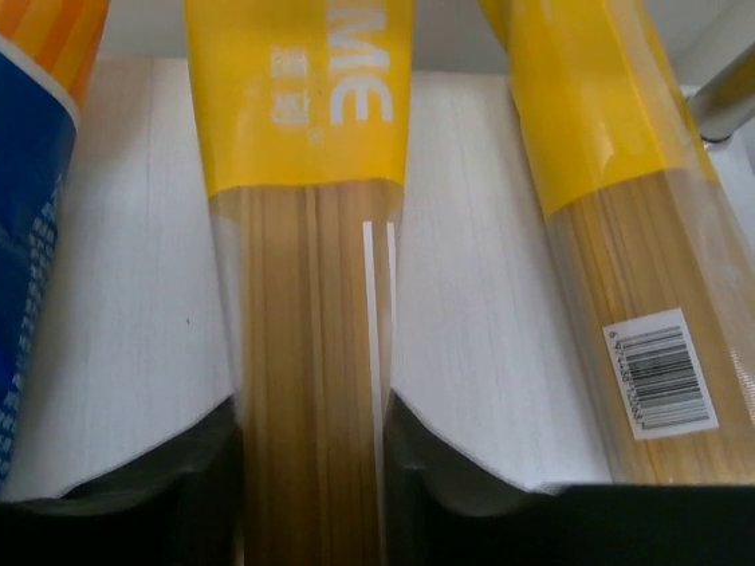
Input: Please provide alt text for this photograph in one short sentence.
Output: Dark gripper fingers at a yellow and clear packet of thin, straw-coloured strands, with a similar packet to the right.
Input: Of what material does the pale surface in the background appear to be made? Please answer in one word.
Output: Wood
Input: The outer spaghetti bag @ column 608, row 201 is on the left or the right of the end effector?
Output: Right.
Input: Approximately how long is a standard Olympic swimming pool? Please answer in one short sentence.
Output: A standard Olympic swimming pool is 50 metres long.
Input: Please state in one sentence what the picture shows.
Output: The picture shows two yellow and clear packets of what look like dried noodles on a pale surface, one of them between dark gripper fingers, with part of a blue and orange package at the left edge.
